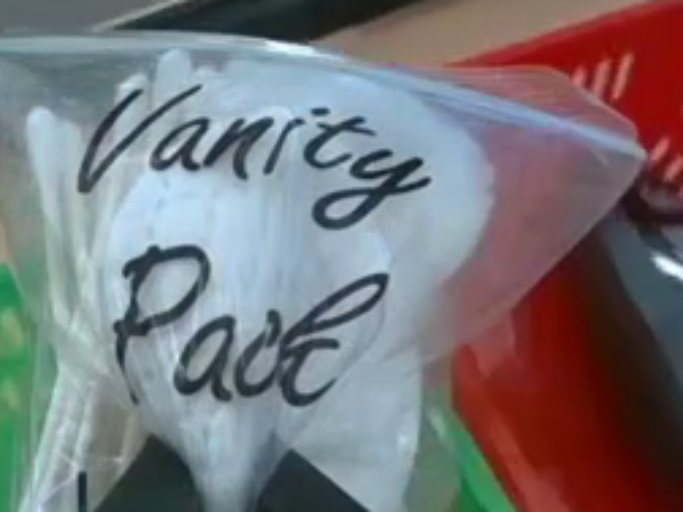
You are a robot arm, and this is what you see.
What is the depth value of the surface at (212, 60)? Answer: Approximately 11.8 centimetres.
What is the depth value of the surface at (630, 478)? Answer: Approximately 23.6 centimetres.
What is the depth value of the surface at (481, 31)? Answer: Approximately 33.1 centimetres.
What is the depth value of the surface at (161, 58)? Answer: Approximately 11.9 centimetres.
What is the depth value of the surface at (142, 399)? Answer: Approximately 9.7 centimetres.
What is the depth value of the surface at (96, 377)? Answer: Approximately 10.3 centimetres.
